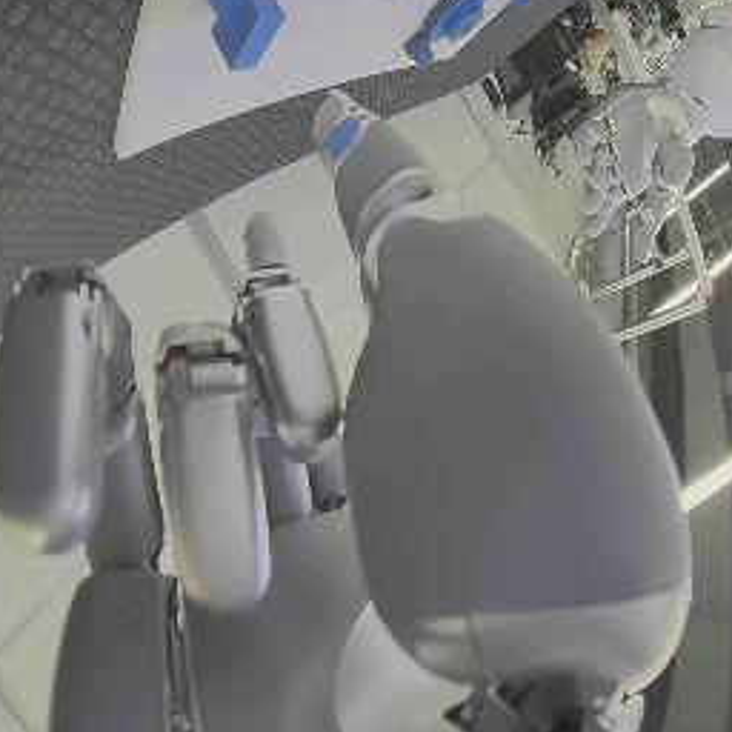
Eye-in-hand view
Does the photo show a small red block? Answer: no
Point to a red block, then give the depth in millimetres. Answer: I can't answer that: there isn't a red block in the photo.
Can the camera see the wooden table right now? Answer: no
